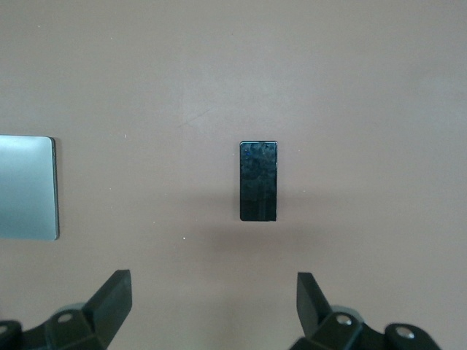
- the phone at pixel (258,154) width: 6.9cm
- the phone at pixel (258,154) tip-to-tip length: 15.6cm
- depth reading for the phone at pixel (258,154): 53.8cm
